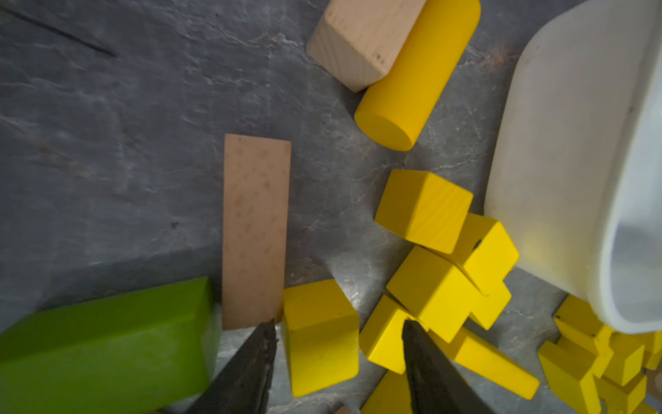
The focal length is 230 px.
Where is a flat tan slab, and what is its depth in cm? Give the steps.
Location: (255, 229)
Edge pixels: (223, 231), (287, 232)
Size in pixels = √((287 − 223)² + (232 − 231)²) = 64 px
Physical size ≈ 2.5 cm
Depth = focal length × physical size / size in pixels = 230 × 2.5 / 64 = 9.0 cm
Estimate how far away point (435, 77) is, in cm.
9.6
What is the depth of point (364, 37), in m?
0.08
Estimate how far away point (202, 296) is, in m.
0.09
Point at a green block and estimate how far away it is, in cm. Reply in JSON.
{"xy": [107, 344], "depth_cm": 7.0}
